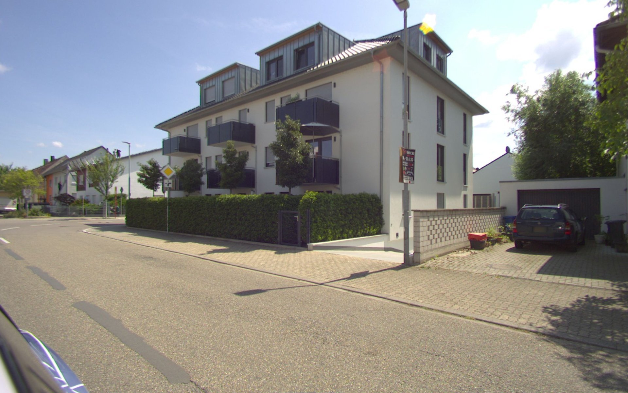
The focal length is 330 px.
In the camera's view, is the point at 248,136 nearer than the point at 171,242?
No

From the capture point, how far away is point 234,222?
45.1ft

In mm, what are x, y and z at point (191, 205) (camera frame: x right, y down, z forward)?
(-5782, 478, 16051)

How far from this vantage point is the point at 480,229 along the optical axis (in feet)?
40.4

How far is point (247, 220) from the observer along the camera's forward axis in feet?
43.2

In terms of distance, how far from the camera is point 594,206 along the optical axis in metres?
13.7

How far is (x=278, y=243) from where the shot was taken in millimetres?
11859

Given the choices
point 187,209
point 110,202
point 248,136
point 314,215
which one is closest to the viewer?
point 314,215

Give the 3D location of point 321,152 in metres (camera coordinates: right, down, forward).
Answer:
(0.64, -2.22, 17.46)

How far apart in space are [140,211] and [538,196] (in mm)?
21812

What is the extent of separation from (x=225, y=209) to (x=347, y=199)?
5.33 metres

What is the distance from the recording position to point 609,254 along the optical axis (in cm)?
865

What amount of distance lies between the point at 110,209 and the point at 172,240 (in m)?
29.9

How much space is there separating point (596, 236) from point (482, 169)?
30475 mm

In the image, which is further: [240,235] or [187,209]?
[187,209]

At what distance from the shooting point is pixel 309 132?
16.1 m

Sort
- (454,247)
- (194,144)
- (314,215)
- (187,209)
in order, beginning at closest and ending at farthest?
(454,247), (314,215), (187,209), (194,144)

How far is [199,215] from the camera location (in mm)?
15562

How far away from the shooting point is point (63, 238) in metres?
14.3

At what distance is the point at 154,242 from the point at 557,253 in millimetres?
13986

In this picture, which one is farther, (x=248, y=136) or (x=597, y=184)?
(x=248, y=136)

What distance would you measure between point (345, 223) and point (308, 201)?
7.18ft

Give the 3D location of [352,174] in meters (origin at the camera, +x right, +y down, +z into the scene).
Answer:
(2.10, -0.98, 15.87)
